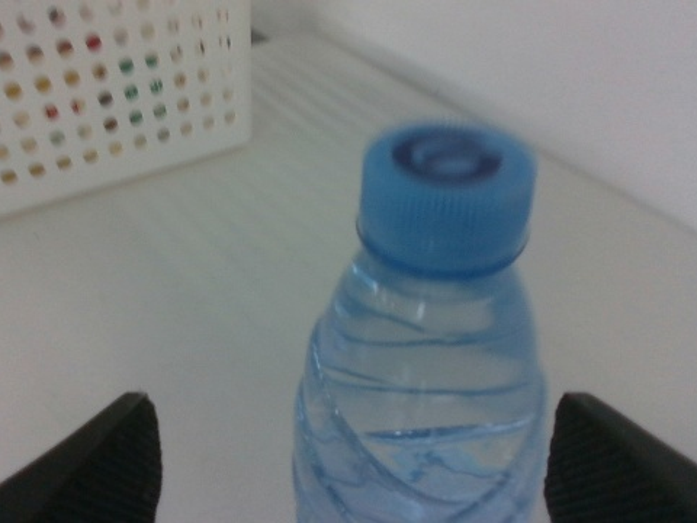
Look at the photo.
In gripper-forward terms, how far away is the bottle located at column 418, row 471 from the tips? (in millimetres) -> 110 mm
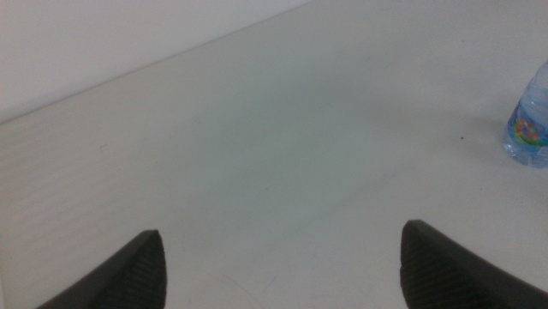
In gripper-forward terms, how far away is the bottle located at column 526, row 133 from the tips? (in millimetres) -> 259 mm
